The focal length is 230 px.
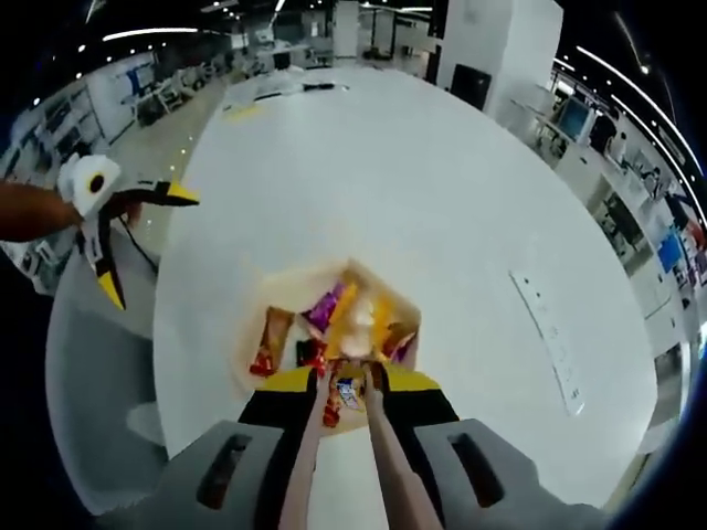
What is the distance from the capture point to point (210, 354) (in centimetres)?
24.8

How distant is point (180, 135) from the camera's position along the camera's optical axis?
2597 mm

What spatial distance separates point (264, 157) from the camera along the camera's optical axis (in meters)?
0.477

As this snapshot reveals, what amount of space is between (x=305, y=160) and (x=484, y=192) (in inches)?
15.79

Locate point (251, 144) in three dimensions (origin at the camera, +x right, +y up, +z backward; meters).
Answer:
(-0.261, 0.324, -0.520)

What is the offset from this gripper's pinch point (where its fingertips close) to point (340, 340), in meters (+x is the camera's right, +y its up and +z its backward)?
(-0.021, -0.024, -0.113)

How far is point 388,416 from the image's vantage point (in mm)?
69

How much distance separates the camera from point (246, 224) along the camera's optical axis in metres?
0.364

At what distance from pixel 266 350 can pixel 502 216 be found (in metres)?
0.479

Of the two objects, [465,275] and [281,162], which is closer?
[465,275]

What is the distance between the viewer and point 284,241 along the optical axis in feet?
1.138

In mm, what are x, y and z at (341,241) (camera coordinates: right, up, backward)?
(-12, 38, -349)

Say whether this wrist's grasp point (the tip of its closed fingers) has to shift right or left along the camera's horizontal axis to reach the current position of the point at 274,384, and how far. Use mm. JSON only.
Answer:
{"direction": "left", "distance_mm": 42}

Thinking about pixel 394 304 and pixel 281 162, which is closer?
pixel 394 304

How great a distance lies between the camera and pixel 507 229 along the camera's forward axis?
15.11 inches

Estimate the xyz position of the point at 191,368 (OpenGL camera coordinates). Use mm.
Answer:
(-207, -134, -234)

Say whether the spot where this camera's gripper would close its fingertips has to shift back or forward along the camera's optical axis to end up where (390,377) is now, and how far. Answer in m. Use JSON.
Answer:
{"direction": "back", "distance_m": 0.033}

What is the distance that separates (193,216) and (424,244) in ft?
1.395

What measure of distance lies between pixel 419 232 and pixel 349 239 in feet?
0.374

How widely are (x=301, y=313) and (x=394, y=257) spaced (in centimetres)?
15.5

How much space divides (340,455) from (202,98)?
6256 millimetres

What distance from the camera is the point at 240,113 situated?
0.672m

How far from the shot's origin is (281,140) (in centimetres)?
52.2

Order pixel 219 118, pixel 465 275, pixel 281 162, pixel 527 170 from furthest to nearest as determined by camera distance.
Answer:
pixel 219 118 → pixel 527 170 → pixel 281 162 → pixel 465 275

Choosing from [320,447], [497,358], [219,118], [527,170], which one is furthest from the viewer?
[219,118]

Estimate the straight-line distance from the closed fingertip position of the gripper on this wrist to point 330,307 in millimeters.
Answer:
142
